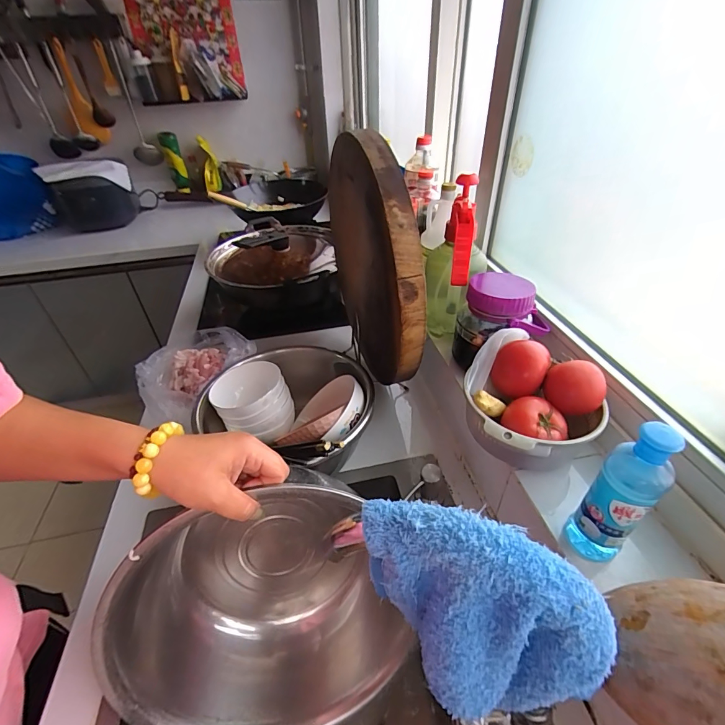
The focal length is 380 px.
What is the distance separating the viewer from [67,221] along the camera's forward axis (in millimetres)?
1568

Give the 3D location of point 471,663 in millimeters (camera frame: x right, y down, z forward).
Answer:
(66, 181, 231)

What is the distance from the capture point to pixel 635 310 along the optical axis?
30.15 inches

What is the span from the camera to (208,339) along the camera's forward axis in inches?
33.59

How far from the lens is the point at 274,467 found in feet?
1.169

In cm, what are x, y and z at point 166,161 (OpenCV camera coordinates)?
(-87.7, -89.7, 171.3)

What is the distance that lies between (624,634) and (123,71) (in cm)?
224.1

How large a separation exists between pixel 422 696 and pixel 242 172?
1976mm

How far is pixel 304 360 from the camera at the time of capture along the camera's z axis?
2.342ft

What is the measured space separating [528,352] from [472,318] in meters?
0.186

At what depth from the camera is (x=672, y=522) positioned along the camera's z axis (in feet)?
1.355

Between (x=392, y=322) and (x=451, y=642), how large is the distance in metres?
0.380

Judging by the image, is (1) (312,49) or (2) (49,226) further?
(1) (312,49)

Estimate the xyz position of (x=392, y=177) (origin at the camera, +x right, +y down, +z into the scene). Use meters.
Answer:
(0.038, -0.231, 0.480)

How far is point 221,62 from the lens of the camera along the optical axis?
172.8 cm

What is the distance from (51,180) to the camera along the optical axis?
58.53 inches

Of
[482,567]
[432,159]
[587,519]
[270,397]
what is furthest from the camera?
[432,159]

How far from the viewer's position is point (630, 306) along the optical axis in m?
0.765

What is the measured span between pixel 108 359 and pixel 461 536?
179.1cm

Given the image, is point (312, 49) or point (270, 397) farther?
point (312, 49)

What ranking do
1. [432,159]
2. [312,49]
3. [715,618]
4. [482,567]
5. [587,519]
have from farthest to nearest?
[312,49] > [432,159] > [587,519] > [715,618] > [482,567]

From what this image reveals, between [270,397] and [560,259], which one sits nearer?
[270,397]

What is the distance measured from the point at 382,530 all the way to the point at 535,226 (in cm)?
67.5
